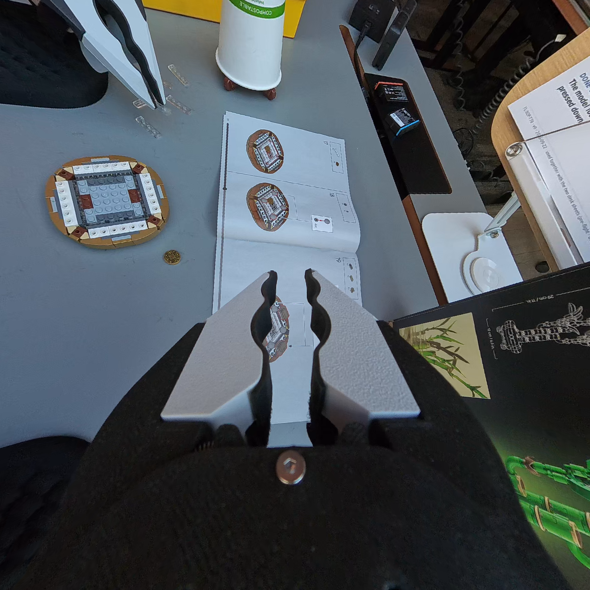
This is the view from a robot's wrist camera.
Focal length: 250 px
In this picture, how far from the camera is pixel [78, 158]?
approx. 24.5 cm
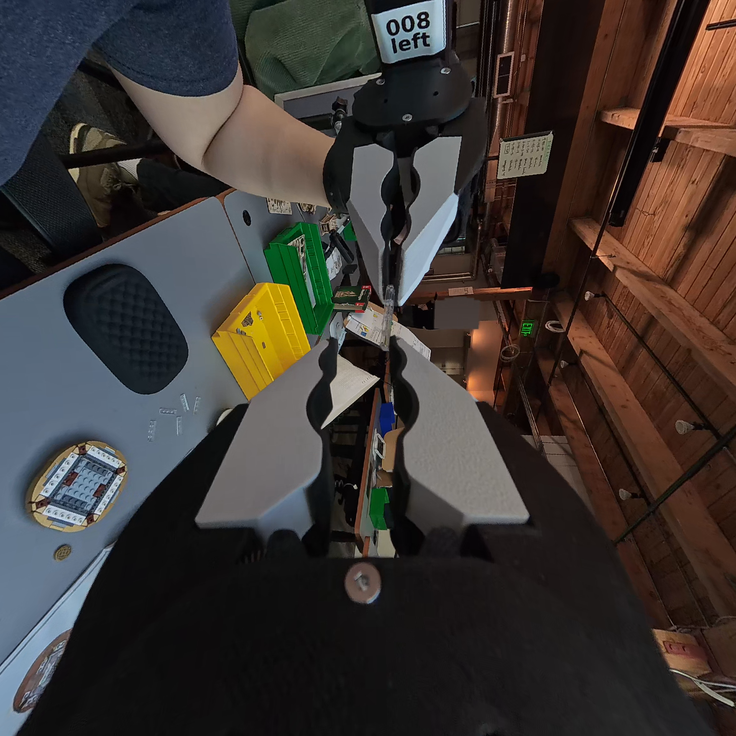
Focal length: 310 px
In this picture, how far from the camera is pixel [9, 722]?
approx. 31.7 cm
